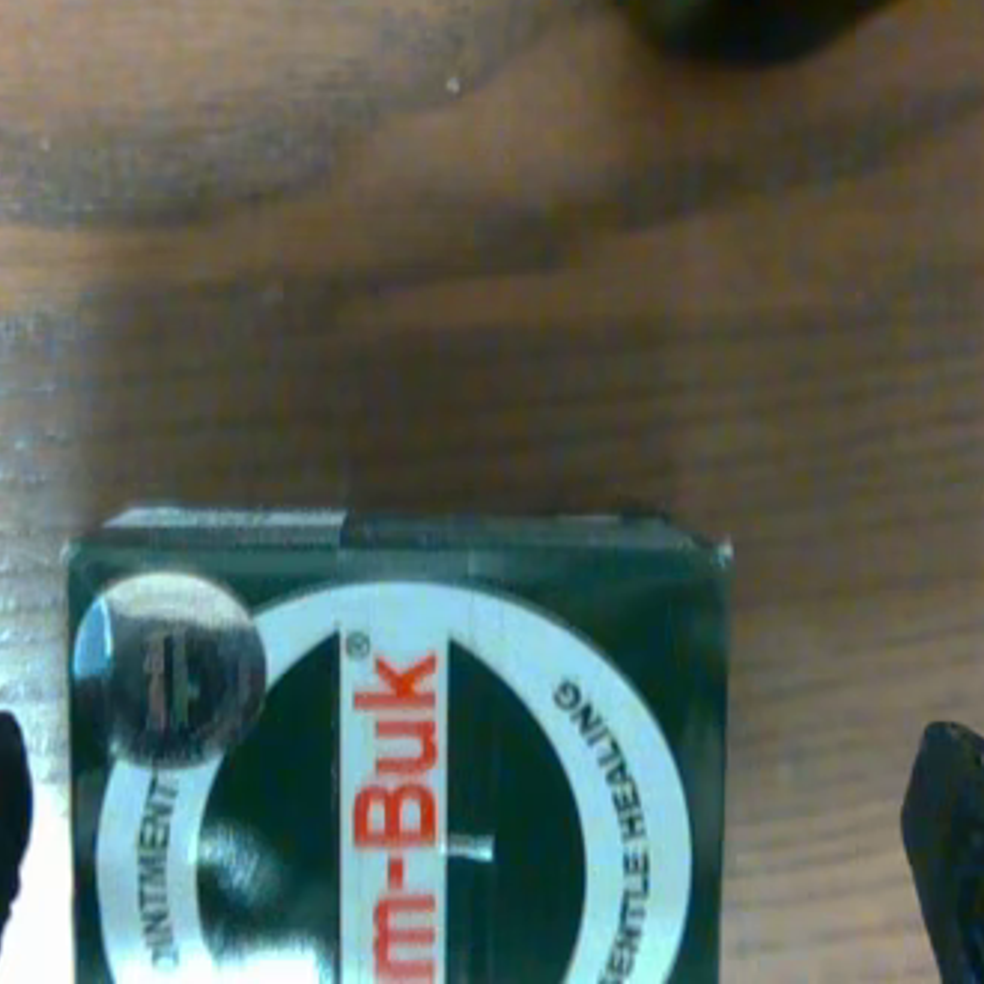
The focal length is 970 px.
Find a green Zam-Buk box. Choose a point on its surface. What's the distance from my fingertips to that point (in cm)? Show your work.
Where the fingertips would meet: pixel (463, 798), depth ≈ 9.5 cm
Green Zam-Buk box: pixel (451, 821), depth ≈ 8.9 cm
Ahead = object depth - fingertip depth = 8.9 - 9.5 = -0.6 cm
Right of the fingertips ≈ -0.1 cm
Down from the fingertips ≈ 0.0 cm
Distance = sqrt(ahead^2 + right^2 + down^2) = sqrt((-0.6)^2 + (-0.1)^2 + 0.0^2) = 0.6 cm
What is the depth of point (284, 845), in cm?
8.8
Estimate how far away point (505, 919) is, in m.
0.090
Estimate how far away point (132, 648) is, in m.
0.087
